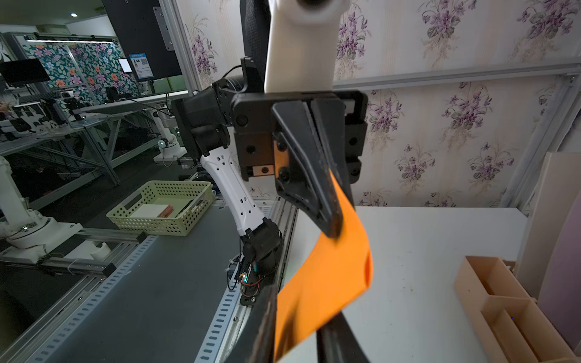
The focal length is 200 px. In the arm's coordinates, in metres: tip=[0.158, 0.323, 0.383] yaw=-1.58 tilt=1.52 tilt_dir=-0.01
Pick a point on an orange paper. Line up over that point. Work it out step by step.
Orange paper: at (327, 286)
Where the gripper would land: (294, 299)
Offset right in the image ≈ 0.015 m
Offset up in the image ≈ -0.009 m, ignoring height (the point only appears above the landing spot because of the viewpoint)
Image right, in the arm's axes = (cos(yaw), sin(yaw)) = (cos(-1.58), sin(-1.58)) = (-0.009, -1.000)
Image up, in the arm's axes = (-sin(yaw), cos(yaw)) = (1.000, -0.009)
Move = offset right * image right + offset up * image up = 0.015 * (-0.009, -1.000) + (-0.009) * (1.000, -0.009) = (-0.009, -0.015) m
Goal = tip + move = (0.158, 0.323) + (-0.009, -0.015) = (0.149, 0.308) m
Distance to move = sqrt((-0.009)^2 + (-0.015)^2) = 0.017 m
Lined up to begin with (within 0.02 m)? 0.017 < 0.02, so yes
